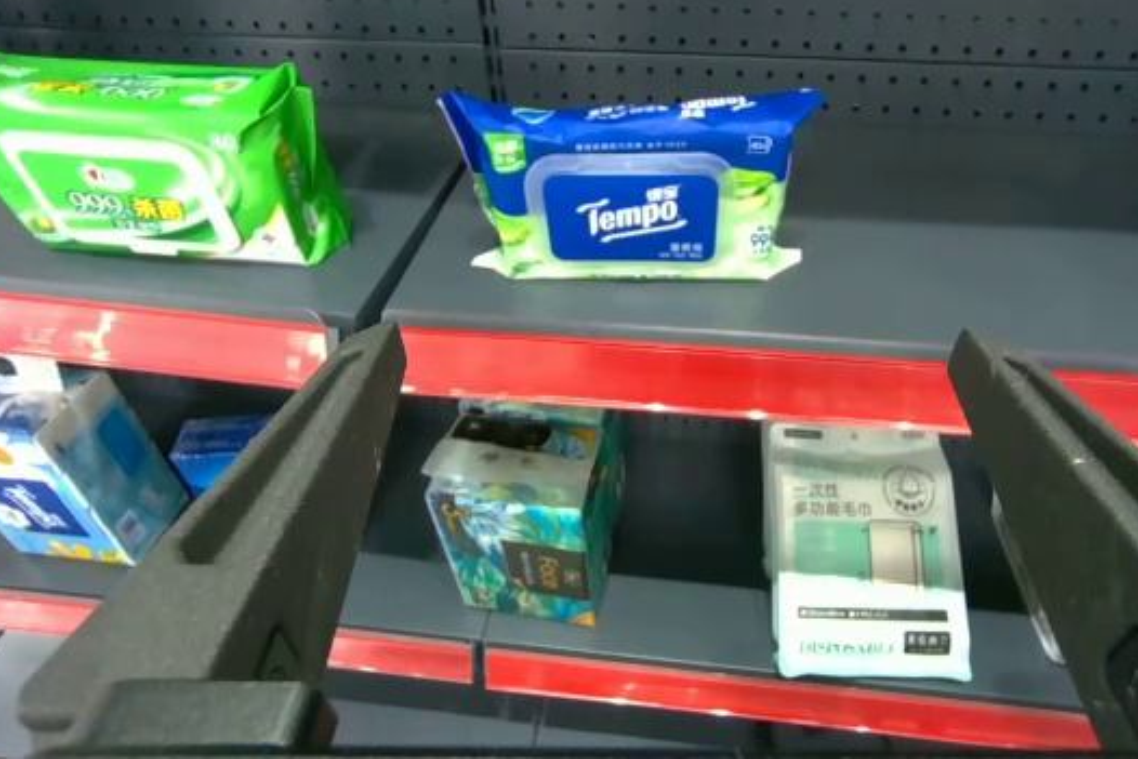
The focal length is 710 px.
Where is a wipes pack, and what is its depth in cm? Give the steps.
Location: (626, 189)
Edges: (475, 186), (786, 184)
Size in the image = sqrt((786 - 475)^2 + (186 - 184)^2) = 311 px
True size ≈ 17.2 cm
Distance from the camera = focal length * true size / size in the image = 710 * 17.2 / 311 = 39.3 cm
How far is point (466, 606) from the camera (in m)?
0.69
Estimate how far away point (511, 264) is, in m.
0.42
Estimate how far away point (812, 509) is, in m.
0.67
